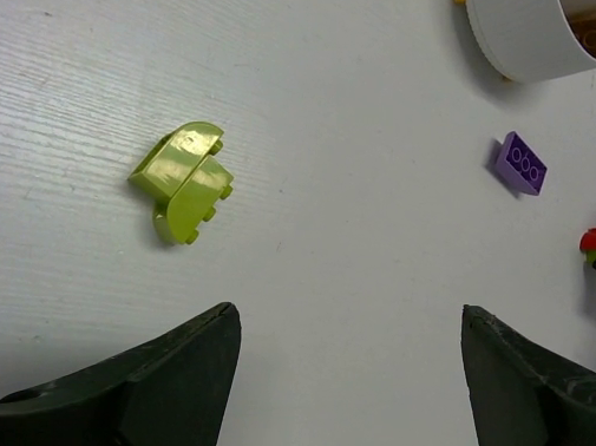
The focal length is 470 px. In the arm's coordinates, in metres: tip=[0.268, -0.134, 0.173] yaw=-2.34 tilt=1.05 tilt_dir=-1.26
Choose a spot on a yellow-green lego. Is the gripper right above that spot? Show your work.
Yellow-green lego: at (181, 175)
Spot straight below the gripper: (185, 287)
Error right in the picture ≈ -0.012 m
Error up in the picture ≈ 0.060 m
Picture right, in the arm's axes = (cos(yaw), sin(yaw)) = (cos(-2.34), sin(-2.34)) = (-0.696, -0.718)
Picture up, in the arm's axes = (-sin(yaw), cos(yaw)) = (0.718, -0.696)
Move = error right × picture right + error up × picture up = -0.012 × (-0.696, -0.718) + 0.060 × (0.718, -0.696) = (0.051, -0.033) m
New position = tip + move = (0.268, -0.134) + (0.051, -0.033) = (0.319, -0.167) m
Distance to move = √(0.051² + (-0.033)²) = 0.061 m
Lined up (within 0.02 m)? 0.061 ≥ 0.02, so no
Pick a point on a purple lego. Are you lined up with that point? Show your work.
Purple lego: at (519, 166)
Spot straight below the gripper: (185, 287)
Error right in the picture ≈ 0.296 m
Error up in the picture ≈ 0.103 m
Picture right, in the arm's axes = (cos(yaw), sin(yaw)) = (cos(-2.34), sin(-2.34)) = (-0.696, -0.718)
Picture up, in the arm's axes = (-sin(yaw), cos(yaw)) = (0.718, -0.696)
Move = error right × picture right + error up × picture up = 0.296 × (-0.696, -0.718) + 0.103 × (0.718, -0.696) = (-0.132, -0.284) m
New position = tip + move = (0.268, -0.134) + (-0.132, -0.284) = (0.136, -0.418) m
Distance to move = √((-0.132)² + (-0.284)²) = 0.313 m
Lined up (within 0.02 m)? 0.313 ≥ 0.02, so no
